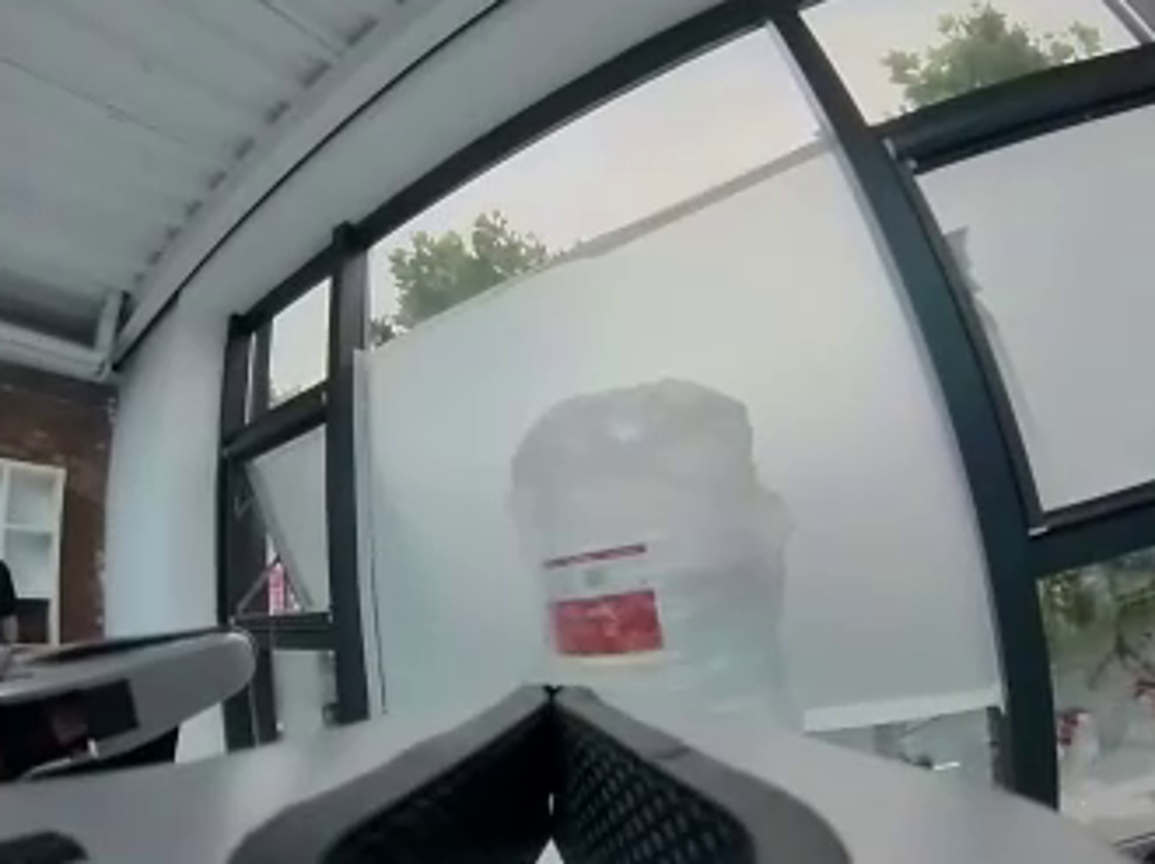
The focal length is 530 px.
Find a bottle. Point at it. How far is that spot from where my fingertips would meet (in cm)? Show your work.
Where the fingertips would meet: pixel (529, 686), depth ≈ 10.7 cm
Bottle: pixel (652, 536), depth ≈ 47.3 cm
Ahead = object depth − fingertip depth = 47.3 − 10.7 = 36.6 cm
Right of the fingertips ≈ 8.9 cm
Down from the fingertips ≈ 3.7 cm
Straight-line distance = √(ahead² + right² + down²) = √(36.6² + 8.9² + 3.7²) = 37.8 cm
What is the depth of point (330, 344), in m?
1.808
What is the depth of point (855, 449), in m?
0.953
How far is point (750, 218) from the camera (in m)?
1.151
